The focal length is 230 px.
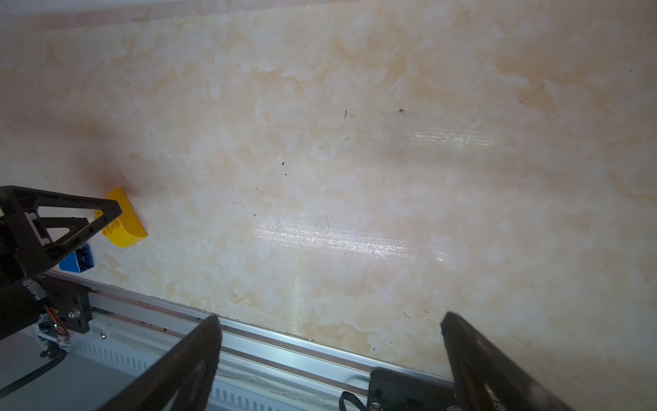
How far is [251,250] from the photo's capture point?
24.6 cm

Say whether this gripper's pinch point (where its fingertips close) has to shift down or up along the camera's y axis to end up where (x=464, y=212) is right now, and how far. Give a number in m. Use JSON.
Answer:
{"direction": "up", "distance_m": 0.038}

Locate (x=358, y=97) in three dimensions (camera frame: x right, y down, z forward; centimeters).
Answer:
(2.2, -7.6, 19.0)

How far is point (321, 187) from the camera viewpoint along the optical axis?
0.213 metres

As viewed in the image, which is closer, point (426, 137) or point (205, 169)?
point (426, 137)

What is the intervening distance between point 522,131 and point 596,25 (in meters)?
0.069

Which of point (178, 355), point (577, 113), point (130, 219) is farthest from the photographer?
point (130, 219)

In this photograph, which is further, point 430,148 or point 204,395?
point 430,148

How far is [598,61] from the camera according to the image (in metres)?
0.149

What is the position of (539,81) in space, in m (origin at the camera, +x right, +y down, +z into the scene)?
(0.144, -0.075, 0.159)

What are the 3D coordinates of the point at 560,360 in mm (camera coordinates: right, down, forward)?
(189, 127, 190)

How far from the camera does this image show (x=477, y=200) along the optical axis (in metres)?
0.182

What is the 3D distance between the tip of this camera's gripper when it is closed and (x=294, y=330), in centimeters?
18.5

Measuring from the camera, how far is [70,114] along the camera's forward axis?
272 mm

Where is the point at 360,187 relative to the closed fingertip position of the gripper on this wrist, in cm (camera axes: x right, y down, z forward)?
(2.7, -5.8, 10.9)

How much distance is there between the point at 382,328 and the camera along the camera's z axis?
0.225m

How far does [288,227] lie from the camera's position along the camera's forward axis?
0.229 meters

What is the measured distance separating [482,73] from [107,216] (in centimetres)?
36.1

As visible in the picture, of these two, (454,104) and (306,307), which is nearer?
(454,104)

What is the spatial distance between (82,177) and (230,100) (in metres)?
0.237

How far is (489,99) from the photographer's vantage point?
168 mm

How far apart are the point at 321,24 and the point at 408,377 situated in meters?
0.309

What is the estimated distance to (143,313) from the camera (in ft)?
1.019

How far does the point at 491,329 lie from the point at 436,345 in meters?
0.048

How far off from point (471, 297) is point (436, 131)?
13.6cm

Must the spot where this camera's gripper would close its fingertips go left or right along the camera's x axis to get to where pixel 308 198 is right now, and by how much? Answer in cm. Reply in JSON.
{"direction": "left", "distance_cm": 2.1}

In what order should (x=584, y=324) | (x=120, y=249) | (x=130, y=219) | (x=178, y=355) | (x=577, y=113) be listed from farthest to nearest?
(x=120, y=249) > (x=130, y=219) > (x=584, y=324) > (x=577, y=113) > (x=178, y=355)
